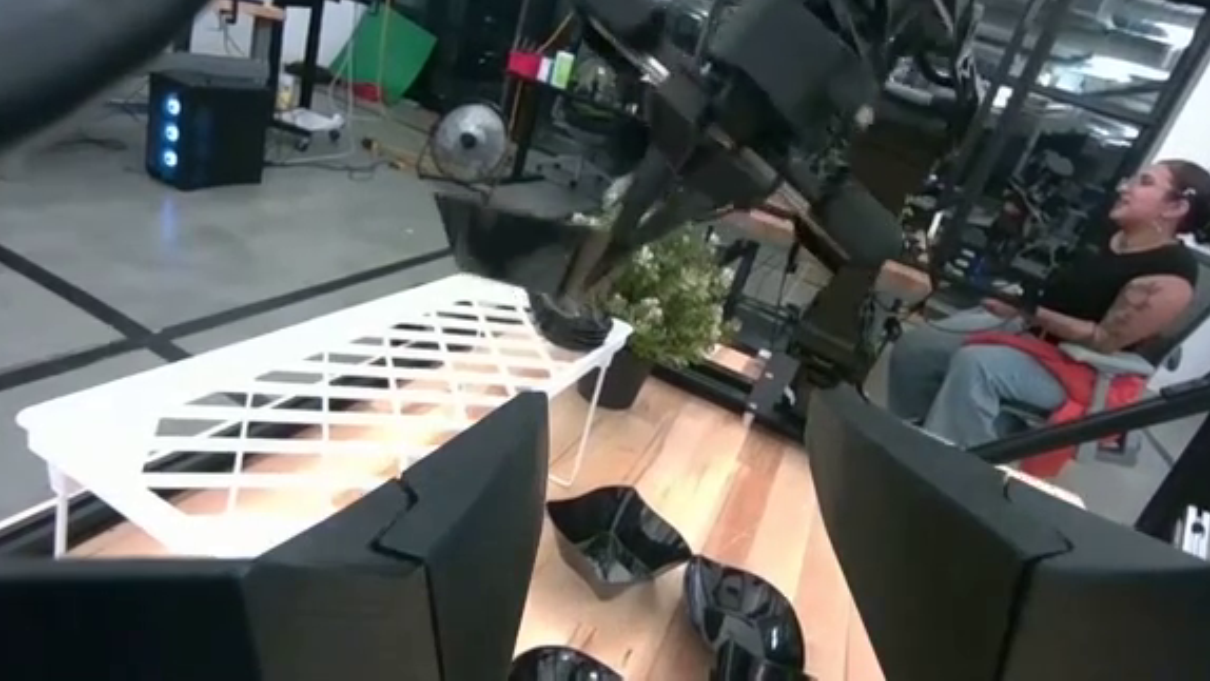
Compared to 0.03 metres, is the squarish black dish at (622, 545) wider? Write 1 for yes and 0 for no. 1
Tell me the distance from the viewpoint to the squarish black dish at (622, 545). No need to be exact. 0.50 metres
